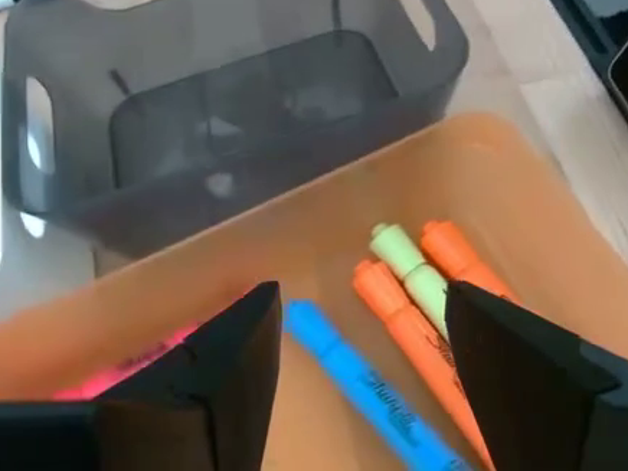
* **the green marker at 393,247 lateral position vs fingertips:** 2.6 cm right
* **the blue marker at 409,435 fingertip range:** 10.6 cm
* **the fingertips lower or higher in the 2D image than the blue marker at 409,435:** higher
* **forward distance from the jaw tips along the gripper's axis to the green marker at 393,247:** 10.5 cm
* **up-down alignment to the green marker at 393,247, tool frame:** 3.3 cm down
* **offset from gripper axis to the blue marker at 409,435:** 2.7 cm right, 9.1 cm down
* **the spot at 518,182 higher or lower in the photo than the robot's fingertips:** higher
